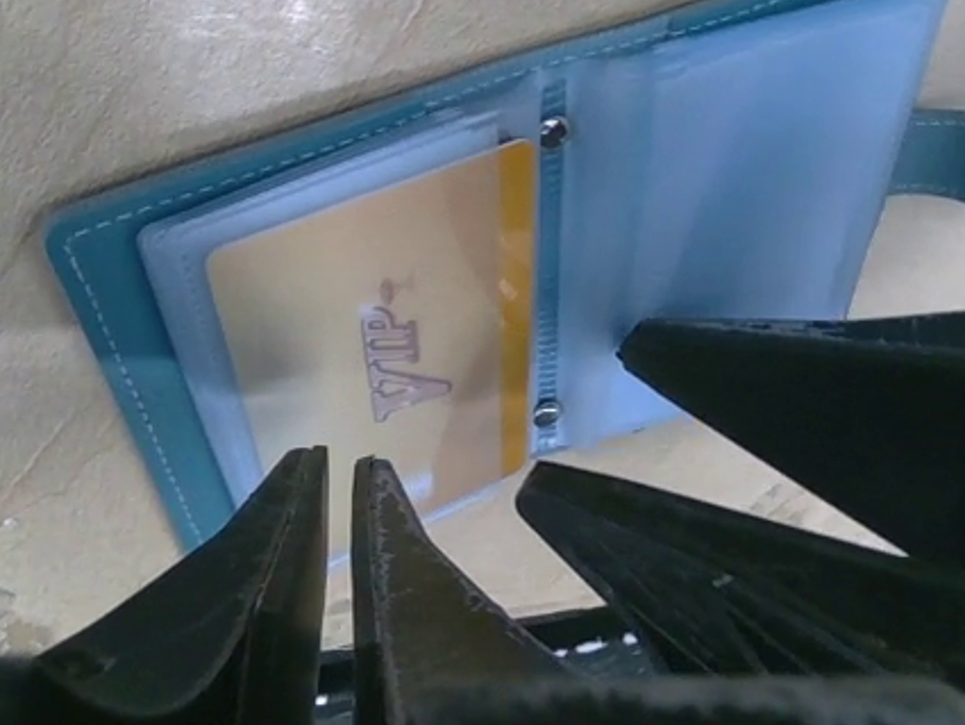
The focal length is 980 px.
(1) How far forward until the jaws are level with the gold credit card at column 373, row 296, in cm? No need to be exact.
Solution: 3 cm
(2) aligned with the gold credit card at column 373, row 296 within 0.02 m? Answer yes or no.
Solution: yes
